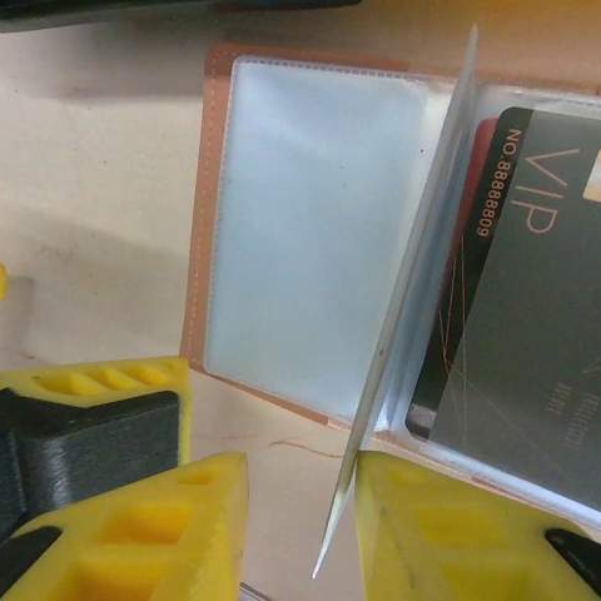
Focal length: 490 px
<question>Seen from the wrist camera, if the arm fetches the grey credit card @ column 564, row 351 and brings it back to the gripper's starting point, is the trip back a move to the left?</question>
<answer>yes</answer>
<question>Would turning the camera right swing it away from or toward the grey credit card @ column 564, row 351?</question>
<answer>toward</answer>
